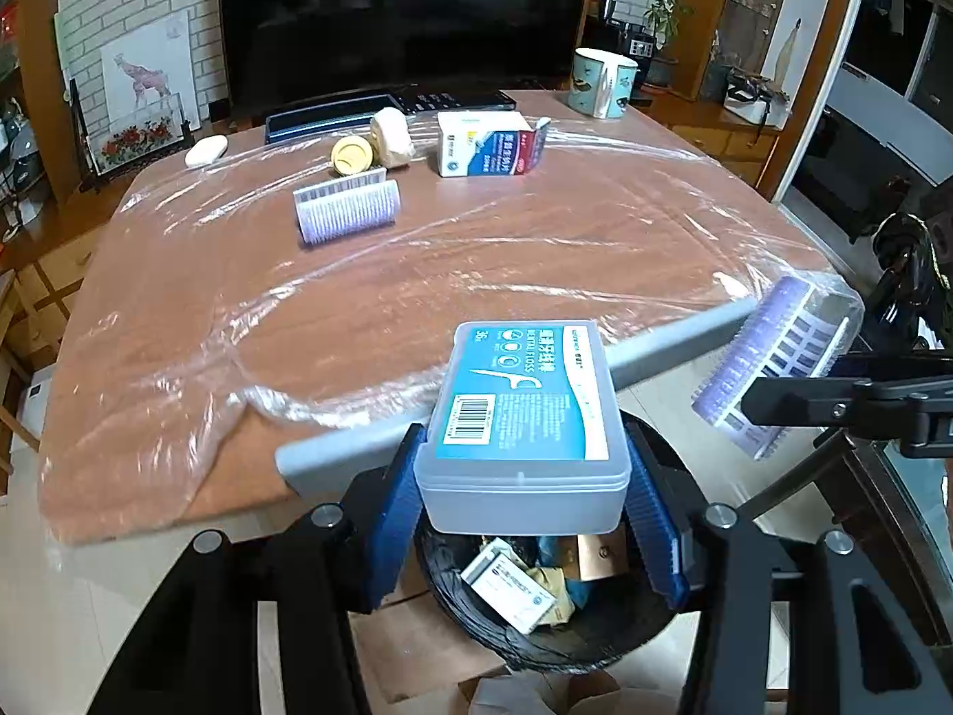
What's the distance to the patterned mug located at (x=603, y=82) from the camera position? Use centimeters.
45.9 cm
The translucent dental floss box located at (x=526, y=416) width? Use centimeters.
5.1 cm
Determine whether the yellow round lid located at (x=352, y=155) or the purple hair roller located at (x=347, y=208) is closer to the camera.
the purple hair roller
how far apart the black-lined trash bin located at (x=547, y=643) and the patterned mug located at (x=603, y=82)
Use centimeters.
61.3 cm
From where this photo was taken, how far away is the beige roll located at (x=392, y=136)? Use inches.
12.3 in
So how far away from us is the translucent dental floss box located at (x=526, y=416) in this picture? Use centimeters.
11.1 cm
